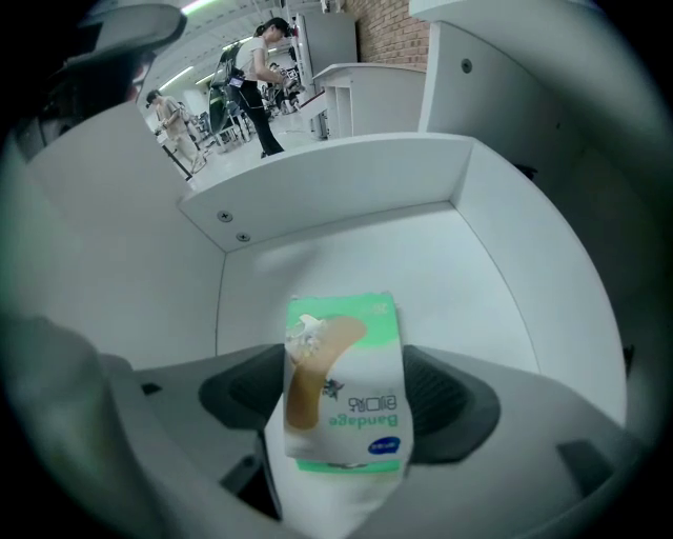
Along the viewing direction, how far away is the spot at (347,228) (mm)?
165
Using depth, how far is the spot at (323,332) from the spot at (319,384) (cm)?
3.0
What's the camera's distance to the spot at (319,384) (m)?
0.075
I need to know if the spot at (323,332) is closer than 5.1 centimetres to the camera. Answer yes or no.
No
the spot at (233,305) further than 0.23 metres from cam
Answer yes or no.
No
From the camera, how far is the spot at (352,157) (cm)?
11.2
